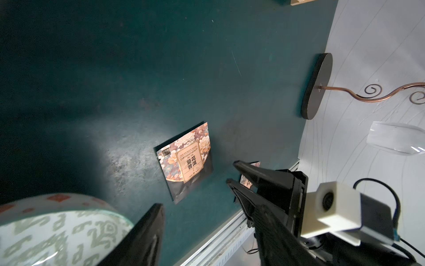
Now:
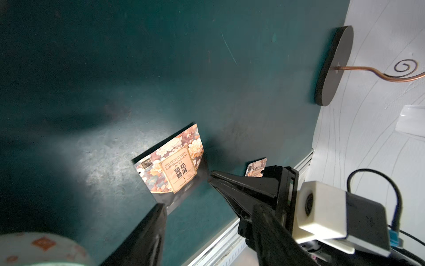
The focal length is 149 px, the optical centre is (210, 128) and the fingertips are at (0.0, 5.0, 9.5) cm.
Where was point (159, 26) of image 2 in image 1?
[188, 40]
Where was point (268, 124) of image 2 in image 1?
[263, 130]
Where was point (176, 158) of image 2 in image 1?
[189, 151]
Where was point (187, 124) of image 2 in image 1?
[199, 121]
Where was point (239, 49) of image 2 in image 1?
[243, 64]
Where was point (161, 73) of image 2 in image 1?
[184, 77]
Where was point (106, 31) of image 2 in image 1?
[151, 40]
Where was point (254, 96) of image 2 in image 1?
[252, 105]
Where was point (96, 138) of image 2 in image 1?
[132, 125]
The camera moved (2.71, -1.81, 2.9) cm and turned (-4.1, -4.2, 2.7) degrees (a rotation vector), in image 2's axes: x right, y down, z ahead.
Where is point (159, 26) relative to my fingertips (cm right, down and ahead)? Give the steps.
In image 1: (188, 40)
Lens distortion: small
Without the rotation = (188, 40) rotated by (4.1, 4.2, -2.7) degrees = (194, 27)
Disparity in x = 194 - 159 = 35 px
Pixels from centre = 194 - 210 = -16 px
Depth = (focal length * move right - pixels from centre * move ahead) / disparity = (149 * 2.71 - (-16) * 2.9) / 35 = (403.79 - (-46.4)) / 35 = 450.19 / 35 = 12.9 cm
Right of the camera ~ -4.3 cm
Down from the camera ~ -8.3 cm
Offset = (right, down, depth) - fingertips = (-4.3, -8.3, 12.9) - (0.0, 5.0, 9.5) = (-4.3, -13.3, 3.4) cm
Between the fingers? no
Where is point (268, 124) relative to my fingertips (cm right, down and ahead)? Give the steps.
In image 1: (263, 130)
Lens distortion: small
Without the rotation = (263, 130) rotated by (4.1, 4.2, -2.7) degrees = (276, 116)
Disparity in x = 276 - 268 = 8 px, too small to triangulate
Depth ~ 30.9 cm
Right of the camera ~ 12.2 cm
Down from the camera ~ -0.9 cm
Offset = (right, down, depth) - fingertips = (12.2, -0.9, 30.9) - (0.0, 5.0, 9.5) = (12.2, -5.9, 21.4) cm
Between the fingers? no
